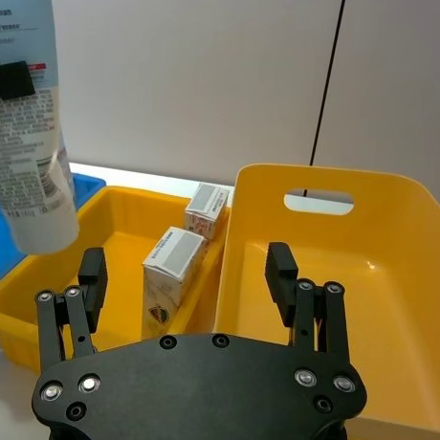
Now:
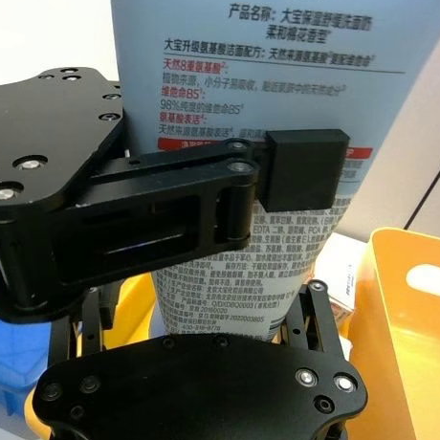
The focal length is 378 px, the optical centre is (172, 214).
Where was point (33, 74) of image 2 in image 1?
out of view
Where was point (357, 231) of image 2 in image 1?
hidden
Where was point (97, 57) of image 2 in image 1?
hidden
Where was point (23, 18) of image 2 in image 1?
out of view
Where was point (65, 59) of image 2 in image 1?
hidden
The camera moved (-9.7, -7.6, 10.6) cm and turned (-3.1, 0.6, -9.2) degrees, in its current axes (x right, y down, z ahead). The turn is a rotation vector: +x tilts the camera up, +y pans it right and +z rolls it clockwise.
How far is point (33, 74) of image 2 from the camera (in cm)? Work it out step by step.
Same point in image 1: out of view, so can't triangulate
Estimated depth ≈ 58.7 cm
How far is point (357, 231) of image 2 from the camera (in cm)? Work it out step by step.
Same point in image 1: hidden, so can't triangulate
Estimated depth ≈ 51.6 cm
